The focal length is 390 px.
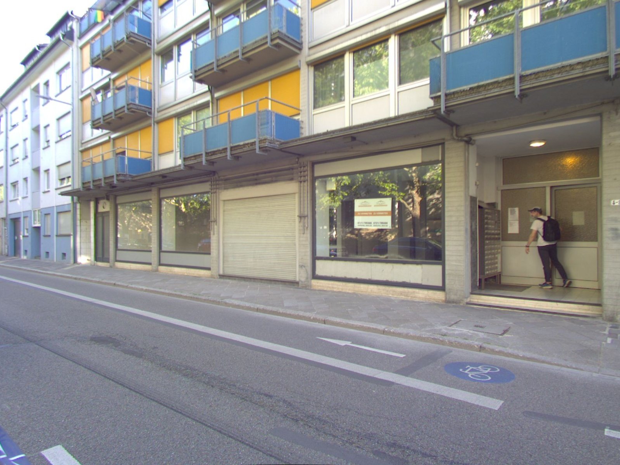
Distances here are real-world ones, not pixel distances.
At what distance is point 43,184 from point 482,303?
27.0 meters

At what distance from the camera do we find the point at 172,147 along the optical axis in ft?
48.5

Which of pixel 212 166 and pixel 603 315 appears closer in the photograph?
pixel 603 315

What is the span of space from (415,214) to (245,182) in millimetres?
10519

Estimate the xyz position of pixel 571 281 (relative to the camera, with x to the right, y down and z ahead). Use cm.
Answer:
(576, 105, 880)

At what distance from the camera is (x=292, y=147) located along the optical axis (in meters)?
9.61

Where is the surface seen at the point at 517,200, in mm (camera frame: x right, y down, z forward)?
(5004, -743, 9578)

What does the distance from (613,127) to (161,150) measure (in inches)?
558

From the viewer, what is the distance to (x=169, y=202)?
15.8m

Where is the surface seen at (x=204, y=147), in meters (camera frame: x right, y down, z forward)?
(-3.08, -2.40, 11.07)

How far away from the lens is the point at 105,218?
735 inches

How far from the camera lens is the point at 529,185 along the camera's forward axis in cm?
937

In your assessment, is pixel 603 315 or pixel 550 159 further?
pixel 550 159

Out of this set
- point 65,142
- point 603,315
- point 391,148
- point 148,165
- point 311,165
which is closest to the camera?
point 603,315

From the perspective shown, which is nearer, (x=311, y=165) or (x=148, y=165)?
(x=311, y=165)

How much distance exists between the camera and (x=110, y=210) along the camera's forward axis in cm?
1811

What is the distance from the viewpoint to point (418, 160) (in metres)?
8.61

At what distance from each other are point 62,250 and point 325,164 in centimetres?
1939

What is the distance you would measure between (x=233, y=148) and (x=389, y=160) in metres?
4.19

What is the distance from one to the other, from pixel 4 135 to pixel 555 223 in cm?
3902

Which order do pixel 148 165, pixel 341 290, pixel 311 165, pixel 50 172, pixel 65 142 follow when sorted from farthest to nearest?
pixel 50 172
pixel 65 142
pixel 148 165
pixel 311 165
pixel 341 290

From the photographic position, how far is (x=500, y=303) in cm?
776

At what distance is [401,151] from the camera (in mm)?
8902
